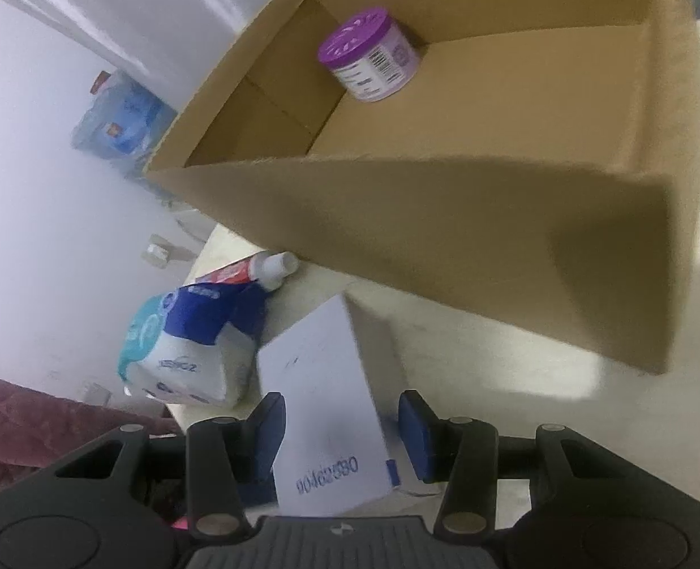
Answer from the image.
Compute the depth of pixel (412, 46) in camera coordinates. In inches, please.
The camera is 11.4 in from pixel (412, 46).

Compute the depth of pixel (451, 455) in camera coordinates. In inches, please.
The camera is 3.7 in from pixel (451, 455).

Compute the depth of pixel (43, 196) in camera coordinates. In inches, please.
The camera is 35.2 in from pixel (43, 196).

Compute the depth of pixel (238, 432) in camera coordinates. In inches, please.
The camera is 3.8 in from pixel (238, 432).

